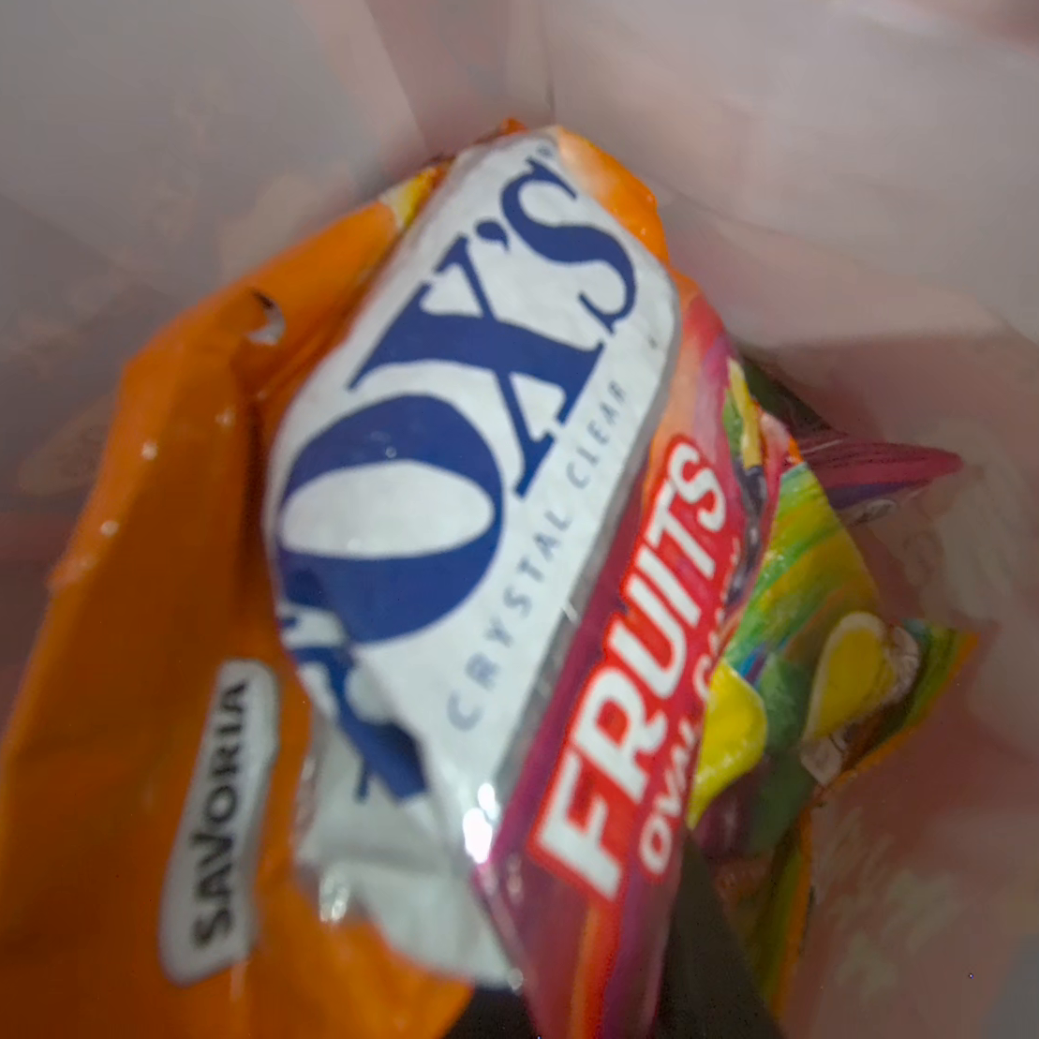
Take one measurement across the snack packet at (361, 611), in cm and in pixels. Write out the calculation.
Real size ≈ 6.6 cm
Endpoints: (71, 540), (708, 696)
Apparent size = √((708 − 71)² + (696 − 540)²) = 656 px
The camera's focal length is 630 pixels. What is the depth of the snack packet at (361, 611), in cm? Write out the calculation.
Depth = focal length × real size ÷ apparent size = 630 × 6.6 ÷ 656 = 6.3 cm
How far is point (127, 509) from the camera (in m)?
0.06
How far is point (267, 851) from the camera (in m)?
0.06
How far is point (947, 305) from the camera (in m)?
0.10
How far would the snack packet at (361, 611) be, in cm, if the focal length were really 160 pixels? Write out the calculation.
Depth = focal length × real size ÷ apparent size = 160 × 6.6 ÷ 656 = 1.6 cm
